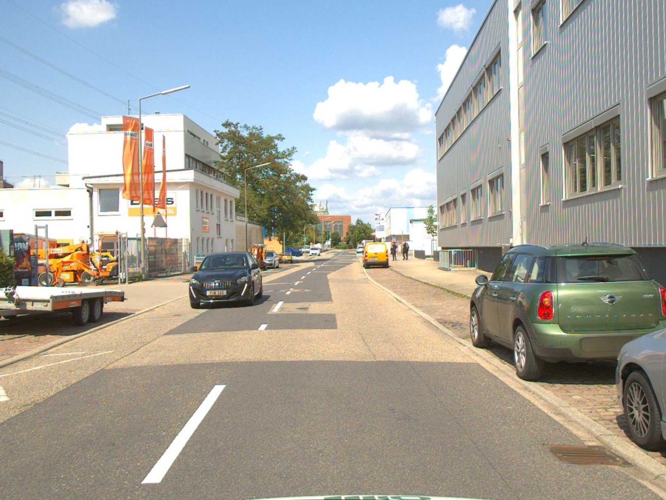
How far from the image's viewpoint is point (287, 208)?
7242 cm

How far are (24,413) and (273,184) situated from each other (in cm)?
6506

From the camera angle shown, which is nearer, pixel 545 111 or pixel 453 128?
pixel 545 111

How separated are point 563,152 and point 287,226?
186 feet

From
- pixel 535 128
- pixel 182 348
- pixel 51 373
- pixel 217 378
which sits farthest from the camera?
pixel 535 128

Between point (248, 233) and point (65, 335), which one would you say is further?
point (248, 233)

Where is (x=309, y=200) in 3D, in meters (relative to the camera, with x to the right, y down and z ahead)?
(-2.76, -5.52, 78.43)

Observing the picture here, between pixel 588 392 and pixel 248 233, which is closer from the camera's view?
pixel 588 392

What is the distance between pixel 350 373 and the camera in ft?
27.0

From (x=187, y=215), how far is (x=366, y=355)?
114 feet

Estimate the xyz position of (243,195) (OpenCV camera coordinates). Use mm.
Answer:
(-8896, -5173, 66870)

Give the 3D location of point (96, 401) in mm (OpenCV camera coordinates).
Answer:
(-2374, 1446, 6795)

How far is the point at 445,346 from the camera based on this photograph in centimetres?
1076

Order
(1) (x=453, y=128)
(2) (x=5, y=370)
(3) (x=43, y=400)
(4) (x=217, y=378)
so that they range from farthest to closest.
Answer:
(1) (x=453, y=128) > (2) (x=5, y=370) > (4) (x=217, y=378) > (3) (x=43, y=400)

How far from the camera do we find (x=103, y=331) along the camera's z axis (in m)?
13.9

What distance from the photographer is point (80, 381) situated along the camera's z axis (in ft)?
27.1

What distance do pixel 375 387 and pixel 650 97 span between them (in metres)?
9.62

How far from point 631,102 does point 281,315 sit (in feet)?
29.2

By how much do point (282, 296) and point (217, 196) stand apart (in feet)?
100

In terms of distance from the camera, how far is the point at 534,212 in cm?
2315

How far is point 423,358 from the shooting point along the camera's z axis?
9.45 meters

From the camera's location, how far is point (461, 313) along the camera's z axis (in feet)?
51.4

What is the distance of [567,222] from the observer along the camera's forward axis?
19.4 m
